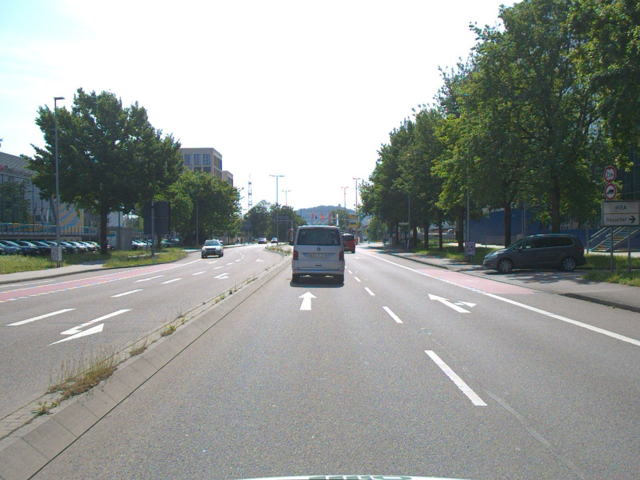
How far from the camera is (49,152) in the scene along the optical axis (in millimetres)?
59724

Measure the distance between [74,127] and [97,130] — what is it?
285 centimetres

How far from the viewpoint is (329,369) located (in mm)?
7766

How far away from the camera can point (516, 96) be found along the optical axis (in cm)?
3713

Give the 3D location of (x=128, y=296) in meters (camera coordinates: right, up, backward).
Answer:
(-5.58, -1.56, -18.87)

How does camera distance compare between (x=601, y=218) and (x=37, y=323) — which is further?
(x=601, y=218)

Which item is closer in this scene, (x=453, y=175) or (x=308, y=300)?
(x=308, y=300)

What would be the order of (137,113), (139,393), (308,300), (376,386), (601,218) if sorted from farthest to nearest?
(137,113), (601,218), (308,300), (376,386), (139,393)

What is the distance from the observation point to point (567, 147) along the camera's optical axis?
3441 cm

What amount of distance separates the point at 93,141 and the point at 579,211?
126 ft

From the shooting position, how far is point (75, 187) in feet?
182

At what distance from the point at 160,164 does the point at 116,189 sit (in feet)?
19.3

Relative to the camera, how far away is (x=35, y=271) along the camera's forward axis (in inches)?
1464

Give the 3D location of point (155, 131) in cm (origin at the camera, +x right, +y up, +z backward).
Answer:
(-1460, 919, -5742)

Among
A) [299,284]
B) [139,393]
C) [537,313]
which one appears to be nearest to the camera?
[139,393]

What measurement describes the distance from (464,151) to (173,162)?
28.5m

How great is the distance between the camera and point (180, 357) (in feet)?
27.3

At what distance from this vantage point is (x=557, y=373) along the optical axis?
759 centimetres

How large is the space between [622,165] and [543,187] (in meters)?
17.7

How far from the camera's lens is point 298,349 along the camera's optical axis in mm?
9192

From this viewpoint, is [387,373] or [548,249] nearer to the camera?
[387,373]

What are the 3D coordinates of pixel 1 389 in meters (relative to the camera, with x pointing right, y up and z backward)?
(-3.32, -1.48, -6.77)

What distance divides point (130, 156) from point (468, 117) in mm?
28066
